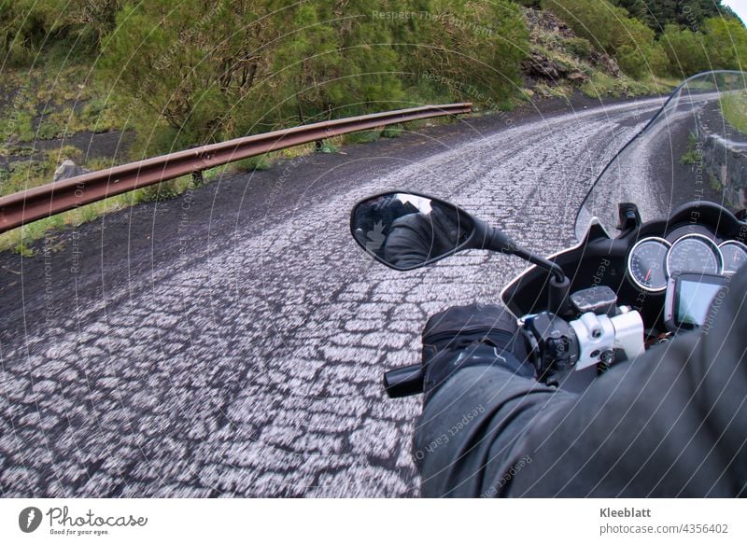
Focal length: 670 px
Operator: Along the viewing direction, how far away is the mirror housing?
[A] 0.856m
[B] 1.404m
Robot: A
Operator: Please determine whether the black glove is closer to the camera than the gauge dial at (649,264).
[A] Yes
[B] No
Robot: A
Operator: Does the gap between the lens and the mirror stem exceed 0.6m?
[A] No
[B] Yes
Robot: B
Operator: distance camera pixel (0,443)
[A] 0.428m
[B] 0.105m
[C] 0.212m
[D] 0.866m
Robot: D
Operator: Tell me the distance from the viewpoint to pixel (247,341).
[A] 1.710m
[B] 1.072m
Robot: B
Operator: As seen in the photo, which lies farther from the camera: pixel (721,70) or pixel (205,319)?
[A] pixel (721,70)
[B] pixel (205,319)
Robot: B
